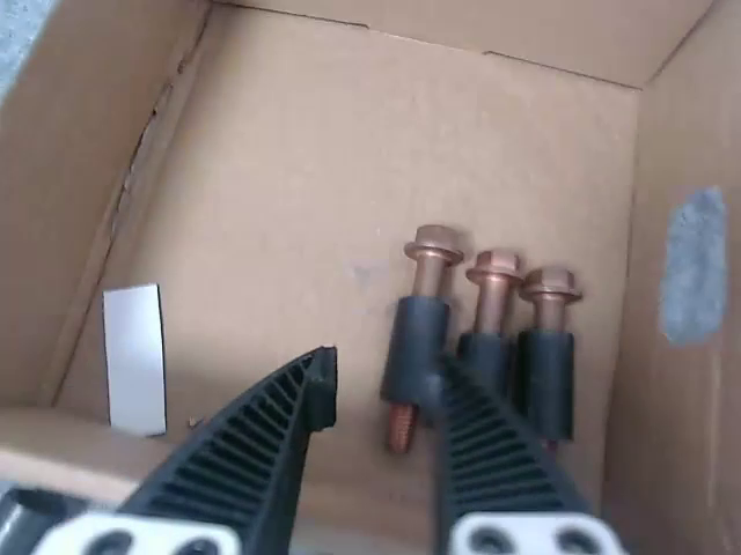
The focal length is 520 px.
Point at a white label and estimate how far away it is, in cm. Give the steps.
Position in the image: (136, 357)
Endpoints: (107, 362), (165, 358)
Apparent size = sqrt((165 - 107)^2 + (362 - 358)^2) = 58 px
Actual size ≈ 1.9 cm
Distance from the camera = focal length * actual size / apparent size = 520 * 1.9 / 58 = 17.0 cm
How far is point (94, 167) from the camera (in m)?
0.17
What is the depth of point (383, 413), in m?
0.17
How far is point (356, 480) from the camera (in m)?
0.17
